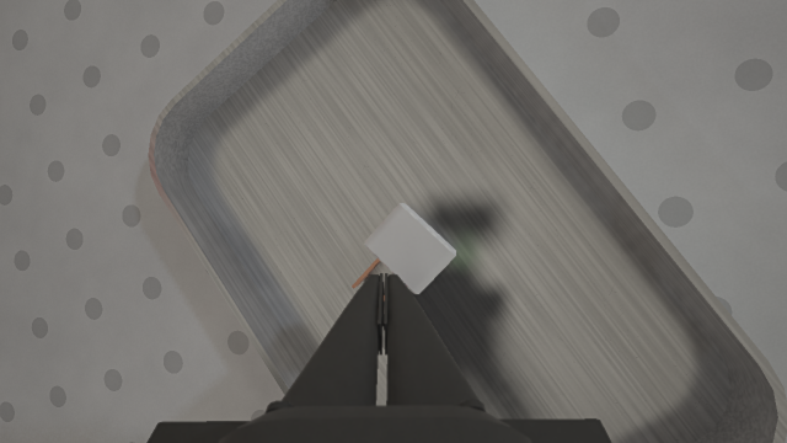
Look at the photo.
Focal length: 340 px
### Does the ray from the fingers go within 3 cm of the tray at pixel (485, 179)?
no

### Looking at the image, how far left or right of the fingertips is the plug? Give it in cm.
right by 1 cm

### After a 28 cm push forward along its pointing axis, is the end effector still shy of the spot at pixel (15, 118)?
no

### Quick sanity check: is the spot at pixel (225, 52) closer than 20 cm to the end effector tips?
yes

